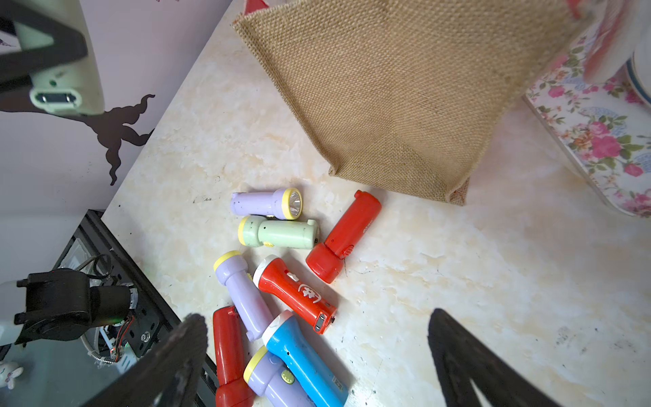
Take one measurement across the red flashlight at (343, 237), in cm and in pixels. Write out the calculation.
Actual size: about 12.0 cm
Edges: (316, 274), (374, 197)
Size in pixels = sqrt((374 - 316)^2 + (274 - 197)^2) = 96 px
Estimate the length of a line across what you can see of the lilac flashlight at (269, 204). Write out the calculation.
Actual size: about 12.2 cm
Edges: (230, 204), (302, 204)
Size in pixels = 302 - 230 = 72 px
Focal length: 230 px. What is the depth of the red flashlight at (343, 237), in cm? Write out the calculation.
Distance = focal length * actual size / size in pixels = 230 * 12.0 / 96 = 28.8 cm
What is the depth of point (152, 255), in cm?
46.3
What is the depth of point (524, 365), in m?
0.231
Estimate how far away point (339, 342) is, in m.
0.297
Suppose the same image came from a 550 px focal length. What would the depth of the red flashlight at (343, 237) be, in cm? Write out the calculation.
Distance = focal length * actual size / size in pixels = 550 * 12.0 / 96 = 68.8 cm
